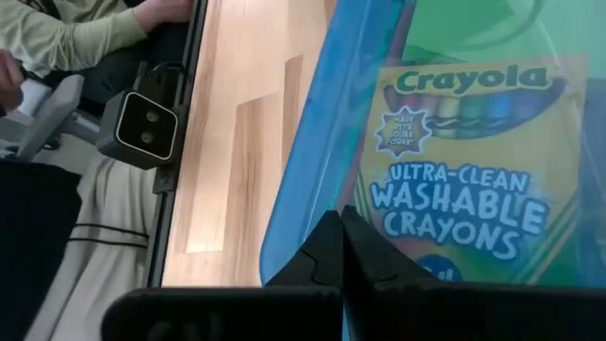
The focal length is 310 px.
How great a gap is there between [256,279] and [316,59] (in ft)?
0.379

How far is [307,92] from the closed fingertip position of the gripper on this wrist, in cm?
7.9

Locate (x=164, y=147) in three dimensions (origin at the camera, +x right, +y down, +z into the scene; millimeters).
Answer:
(-93, -16, 199)

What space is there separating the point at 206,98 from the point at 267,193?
7.8 cm

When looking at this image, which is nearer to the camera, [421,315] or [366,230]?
[421,315]

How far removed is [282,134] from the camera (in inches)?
6.27

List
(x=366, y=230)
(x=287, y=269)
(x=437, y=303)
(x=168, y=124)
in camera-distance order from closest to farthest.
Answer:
(x=437, y=303) < (x=287, y=269) < (x=366, y=230) < (x=168, y=124)

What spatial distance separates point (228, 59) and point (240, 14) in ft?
0.103

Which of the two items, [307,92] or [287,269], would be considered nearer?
[287,269]

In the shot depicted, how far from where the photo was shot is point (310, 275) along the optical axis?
62 millimetres

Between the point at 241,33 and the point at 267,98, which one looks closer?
the point at 267,98

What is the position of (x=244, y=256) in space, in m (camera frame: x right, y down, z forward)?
(-0.030, 0.041, 0.149)

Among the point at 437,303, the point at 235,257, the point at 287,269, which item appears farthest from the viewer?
the point at 235,257

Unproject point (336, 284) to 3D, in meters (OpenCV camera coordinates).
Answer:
(0.006, 0.022, 0.059)

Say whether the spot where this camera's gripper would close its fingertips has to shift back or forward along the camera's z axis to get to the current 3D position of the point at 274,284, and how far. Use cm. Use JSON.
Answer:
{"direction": "back", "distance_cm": 5.1}

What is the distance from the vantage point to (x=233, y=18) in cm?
19.6

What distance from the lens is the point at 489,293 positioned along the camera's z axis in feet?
0.116

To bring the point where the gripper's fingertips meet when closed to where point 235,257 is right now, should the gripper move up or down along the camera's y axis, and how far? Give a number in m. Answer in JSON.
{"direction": "down", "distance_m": 0.024}

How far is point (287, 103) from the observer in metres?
0.163

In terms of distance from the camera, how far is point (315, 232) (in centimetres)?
8.4

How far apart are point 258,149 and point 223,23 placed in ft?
0.317

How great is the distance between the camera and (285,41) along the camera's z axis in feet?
0.572

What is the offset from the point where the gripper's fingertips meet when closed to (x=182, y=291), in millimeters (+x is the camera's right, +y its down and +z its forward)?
(-25, -4, -73)

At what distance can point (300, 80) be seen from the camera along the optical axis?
163mm

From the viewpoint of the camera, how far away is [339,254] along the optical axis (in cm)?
7.3

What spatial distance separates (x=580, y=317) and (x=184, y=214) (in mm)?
172
